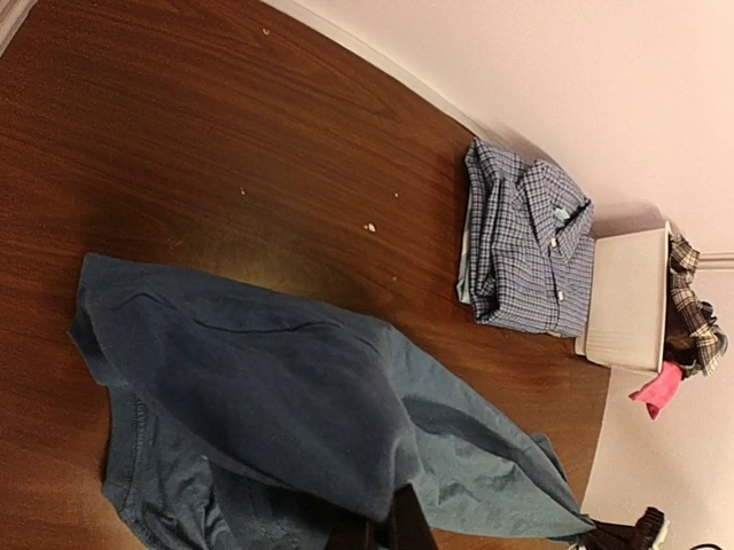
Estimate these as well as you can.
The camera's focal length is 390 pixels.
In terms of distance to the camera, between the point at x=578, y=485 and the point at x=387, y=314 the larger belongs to the point at x=578, y=485.
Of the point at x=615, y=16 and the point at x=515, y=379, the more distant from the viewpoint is the point at x=515, y=379.
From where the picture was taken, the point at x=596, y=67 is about 0.321 meters away.
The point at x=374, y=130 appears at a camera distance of 0.363 meters.
